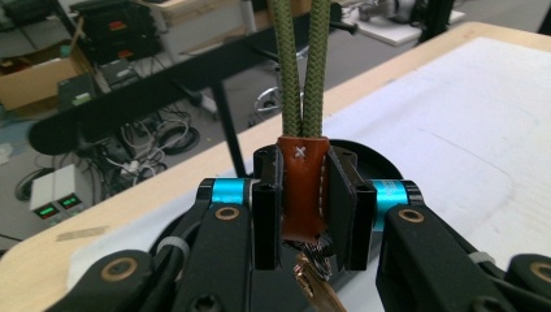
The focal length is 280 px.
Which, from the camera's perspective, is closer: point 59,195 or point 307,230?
point 307,230

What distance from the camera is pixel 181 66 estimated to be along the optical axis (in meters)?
0.195

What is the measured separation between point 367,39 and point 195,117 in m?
1.502

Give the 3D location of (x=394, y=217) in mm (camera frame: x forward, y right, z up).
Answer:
(68, 29, -15)

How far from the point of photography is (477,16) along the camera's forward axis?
7.129 feet

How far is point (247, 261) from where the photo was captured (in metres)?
0.055

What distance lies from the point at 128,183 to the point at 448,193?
4.543 feet

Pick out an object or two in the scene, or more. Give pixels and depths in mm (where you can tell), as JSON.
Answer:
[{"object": "doubled olive-green cord", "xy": [315, 65]}, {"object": "copper-coloured key", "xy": [316, 289], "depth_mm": 106}]

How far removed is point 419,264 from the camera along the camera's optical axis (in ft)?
0.173

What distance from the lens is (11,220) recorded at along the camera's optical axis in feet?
4.368

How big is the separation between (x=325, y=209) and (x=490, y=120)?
1.382 ft

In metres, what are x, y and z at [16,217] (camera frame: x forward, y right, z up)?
(1.340, -1.241, -0.294)

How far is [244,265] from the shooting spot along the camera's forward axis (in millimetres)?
54

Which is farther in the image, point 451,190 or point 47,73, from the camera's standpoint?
point 47,73

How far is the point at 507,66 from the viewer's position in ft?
1.610

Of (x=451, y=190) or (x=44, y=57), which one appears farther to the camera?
(x=44, y=57)

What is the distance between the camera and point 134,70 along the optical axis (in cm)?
151.4

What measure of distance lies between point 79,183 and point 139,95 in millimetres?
1344
